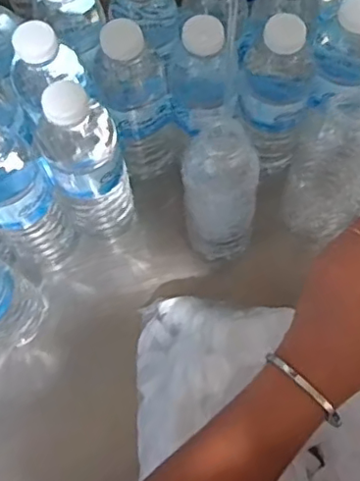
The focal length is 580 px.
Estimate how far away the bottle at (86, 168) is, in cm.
49.5
